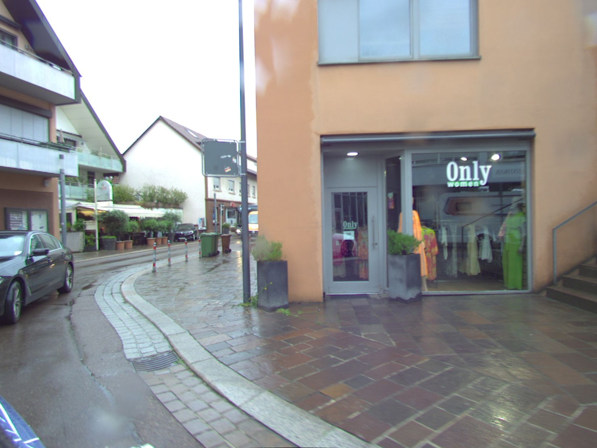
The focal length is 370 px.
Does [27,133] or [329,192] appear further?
[27,133]

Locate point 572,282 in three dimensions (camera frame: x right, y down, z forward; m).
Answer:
(4.55, 0.94, 6.21)

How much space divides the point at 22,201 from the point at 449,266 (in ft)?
58.3

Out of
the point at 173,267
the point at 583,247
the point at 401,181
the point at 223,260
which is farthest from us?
the point at 223,260

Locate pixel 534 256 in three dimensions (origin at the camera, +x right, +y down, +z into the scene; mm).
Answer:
(4151, 556, 6567)

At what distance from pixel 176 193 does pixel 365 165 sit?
29.8 m

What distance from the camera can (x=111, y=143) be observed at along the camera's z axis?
33.5 meters

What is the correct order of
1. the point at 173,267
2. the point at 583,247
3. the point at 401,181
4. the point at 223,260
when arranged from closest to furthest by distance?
the point at 583,247 < the point at 401,181 < the point at 173,267 < the point at 223,260

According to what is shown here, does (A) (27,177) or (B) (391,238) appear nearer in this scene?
(B) (391,238)

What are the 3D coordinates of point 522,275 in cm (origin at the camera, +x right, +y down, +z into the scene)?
(403, 90, 672)

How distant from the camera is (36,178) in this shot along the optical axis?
17.2m

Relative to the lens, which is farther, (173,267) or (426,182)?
(173,267)

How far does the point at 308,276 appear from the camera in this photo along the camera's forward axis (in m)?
6.60

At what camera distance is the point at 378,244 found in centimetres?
728

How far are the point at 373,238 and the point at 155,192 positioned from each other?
88.1 feet

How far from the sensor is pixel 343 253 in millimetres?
8383

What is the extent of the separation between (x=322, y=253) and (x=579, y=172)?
462 cm

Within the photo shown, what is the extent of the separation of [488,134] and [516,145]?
2.14 feet

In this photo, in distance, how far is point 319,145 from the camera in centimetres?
658

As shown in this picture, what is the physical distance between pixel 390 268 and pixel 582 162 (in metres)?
3.70

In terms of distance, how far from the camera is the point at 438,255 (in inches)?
304

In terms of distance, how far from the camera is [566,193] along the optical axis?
21.2 feet

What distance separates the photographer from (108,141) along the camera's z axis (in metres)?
33.5
